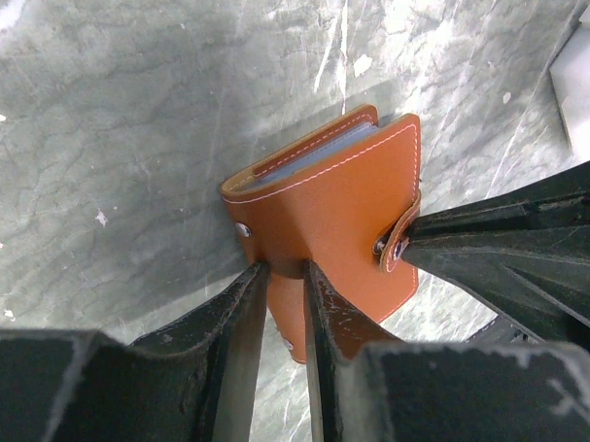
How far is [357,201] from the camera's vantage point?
5.73 inches

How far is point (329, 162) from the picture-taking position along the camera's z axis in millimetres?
130

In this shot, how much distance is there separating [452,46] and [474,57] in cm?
1.9

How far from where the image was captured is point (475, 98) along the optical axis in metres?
0.191

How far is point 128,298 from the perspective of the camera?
0.429 feet

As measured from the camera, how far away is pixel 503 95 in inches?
8.06

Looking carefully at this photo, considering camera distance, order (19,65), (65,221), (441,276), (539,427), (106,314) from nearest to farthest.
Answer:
(539,427) → (19,65) → (65,221) → (106,314) → (441,276)

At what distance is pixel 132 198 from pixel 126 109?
2.7cm

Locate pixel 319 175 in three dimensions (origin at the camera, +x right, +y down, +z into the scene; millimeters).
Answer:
(8, -15, 129)

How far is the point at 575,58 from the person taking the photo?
0.682 feet

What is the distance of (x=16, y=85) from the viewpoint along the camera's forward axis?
8.9 centimetres

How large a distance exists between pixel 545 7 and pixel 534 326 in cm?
16.0

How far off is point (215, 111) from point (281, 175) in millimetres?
31

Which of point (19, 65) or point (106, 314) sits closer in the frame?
point (19, 65)

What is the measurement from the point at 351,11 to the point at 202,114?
63 mm

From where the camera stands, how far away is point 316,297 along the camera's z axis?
0.105m

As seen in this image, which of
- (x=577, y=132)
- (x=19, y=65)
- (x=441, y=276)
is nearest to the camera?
(x=19, y=65)

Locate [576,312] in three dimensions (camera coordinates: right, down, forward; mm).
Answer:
(99, 32, 132)

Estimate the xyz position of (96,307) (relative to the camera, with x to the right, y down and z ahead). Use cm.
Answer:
(-6.6, 2.9, 12.5)

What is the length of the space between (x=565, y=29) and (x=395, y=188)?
0.156m

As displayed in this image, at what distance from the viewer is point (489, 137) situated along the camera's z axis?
0.215m

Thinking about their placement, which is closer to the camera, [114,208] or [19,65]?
[19,65]

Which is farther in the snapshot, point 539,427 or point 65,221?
point 65,221
